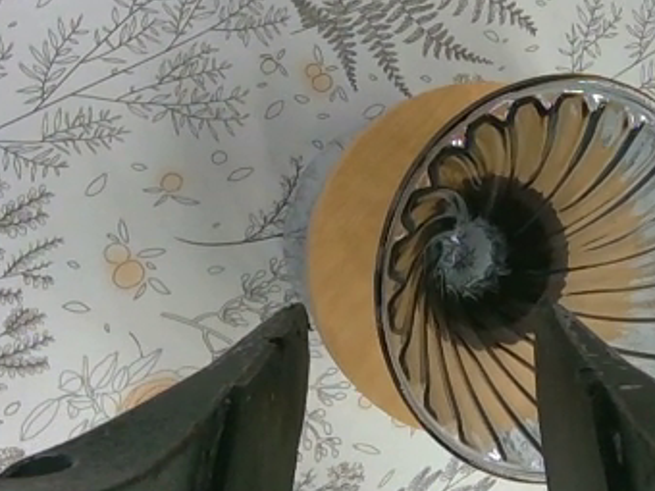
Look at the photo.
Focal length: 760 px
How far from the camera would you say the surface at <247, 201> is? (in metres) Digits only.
0.337
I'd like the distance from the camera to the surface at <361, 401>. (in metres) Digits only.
0.357
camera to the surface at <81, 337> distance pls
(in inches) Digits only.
12.9
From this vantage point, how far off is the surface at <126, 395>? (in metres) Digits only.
0.334
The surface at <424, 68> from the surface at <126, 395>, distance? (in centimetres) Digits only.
19.6
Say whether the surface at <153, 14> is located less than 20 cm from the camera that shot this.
No
